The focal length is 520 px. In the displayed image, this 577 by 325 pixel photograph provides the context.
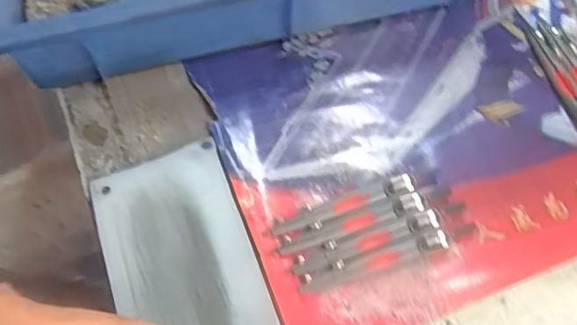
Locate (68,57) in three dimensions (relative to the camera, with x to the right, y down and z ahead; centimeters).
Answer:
(-15.6, -7.4, 37.1)

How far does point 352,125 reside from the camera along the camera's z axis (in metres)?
0.402

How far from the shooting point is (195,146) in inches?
15.17

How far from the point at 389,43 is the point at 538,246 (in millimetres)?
197

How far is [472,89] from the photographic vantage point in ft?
1.373

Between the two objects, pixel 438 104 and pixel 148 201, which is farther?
pixel 438 104

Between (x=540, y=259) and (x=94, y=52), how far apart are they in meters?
0.343

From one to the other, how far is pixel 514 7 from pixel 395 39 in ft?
0.364

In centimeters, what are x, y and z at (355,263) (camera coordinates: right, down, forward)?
(4.4, 6.7, 34.6)

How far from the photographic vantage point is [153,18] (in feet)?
1.172

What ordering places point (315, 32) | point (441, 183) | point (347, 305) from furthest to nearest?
point (315, 32) > point (441, 183) > point (347, 305)

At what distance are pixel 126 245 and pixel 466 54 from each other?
1.003 ft

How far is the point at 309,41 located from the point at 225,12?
0.087 meters

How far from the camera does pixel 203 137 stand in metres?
0.390

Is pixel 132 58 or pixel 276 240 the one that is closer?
pixel 276 240

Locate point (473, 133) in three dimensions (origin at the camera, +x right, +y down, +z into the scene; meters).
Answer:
(0.141, -0.022, 0.400)

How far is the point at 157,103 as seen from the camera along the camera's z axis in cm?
41.1

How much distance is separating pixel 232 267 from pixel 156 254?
51mm

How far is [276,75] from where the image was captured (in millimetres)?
424

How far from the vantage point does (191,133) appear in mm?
393

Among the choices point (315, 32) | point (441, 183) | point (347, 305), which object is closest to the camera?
point (347, 305)

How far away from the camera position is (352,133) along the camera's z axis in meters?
0.397
